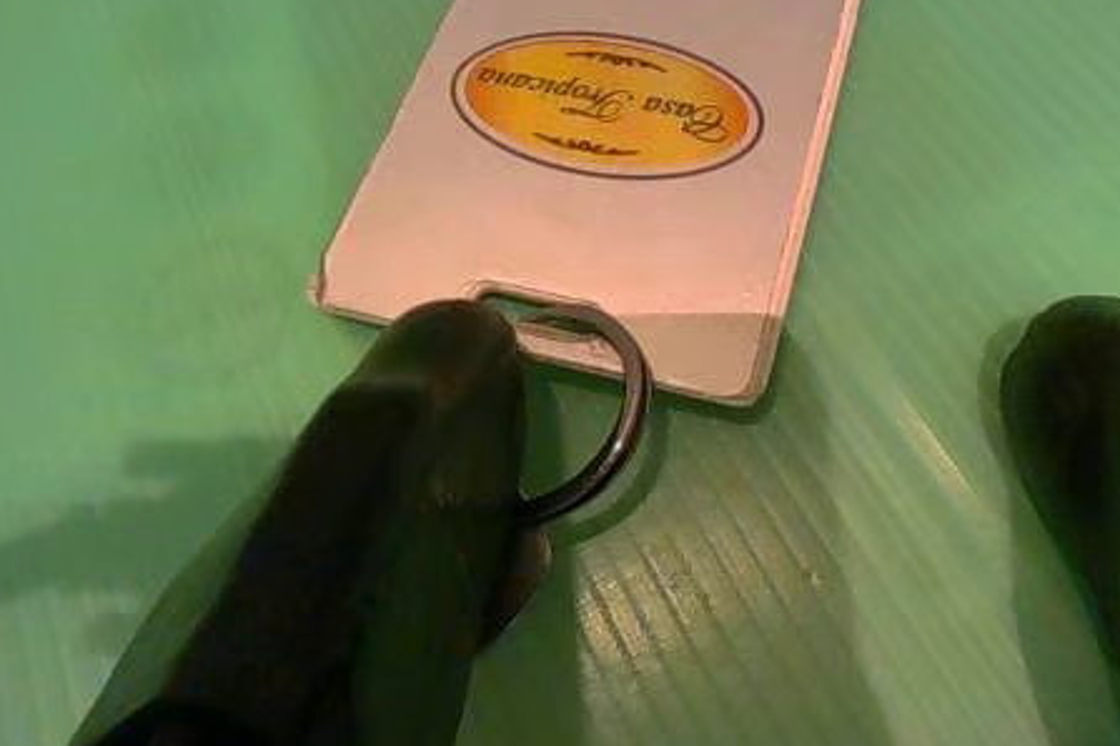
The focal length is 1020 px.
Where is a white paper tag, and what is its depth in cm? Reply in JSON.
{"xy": [610, 133], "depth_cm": 12.2}
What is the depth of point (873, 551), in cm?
10.0
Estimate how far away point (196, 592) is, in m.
0.065
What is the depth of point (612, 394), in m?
0.112
